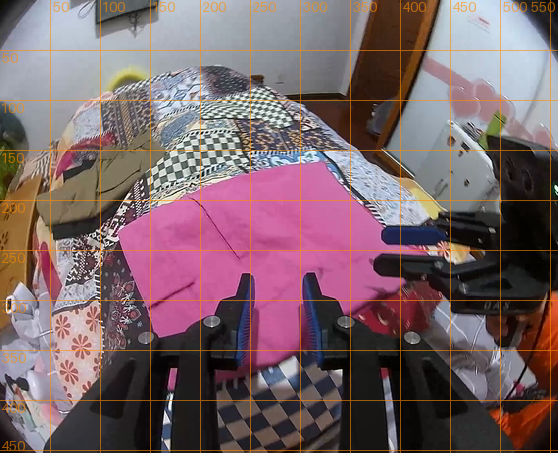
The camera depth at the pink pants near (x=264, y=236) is 231 mm.
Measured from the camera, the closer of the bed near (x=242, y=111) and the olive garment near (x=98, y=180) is the olive garment.
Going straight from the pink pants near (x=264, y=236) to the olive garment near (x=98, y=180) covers 426 mm.
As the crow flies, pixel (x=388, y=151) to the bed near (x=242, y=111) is 1245 mm.
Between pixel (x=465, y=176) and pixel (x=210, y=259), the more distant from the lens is pixel (x=465, y=176).
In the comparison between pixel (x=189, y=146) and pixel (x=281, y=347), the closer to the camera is pixel (x=281, y=347).
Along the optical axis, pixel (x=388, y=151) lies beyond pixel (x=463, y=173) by 699 mm.
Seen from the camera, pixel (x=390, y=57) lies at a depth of 1374 mm.
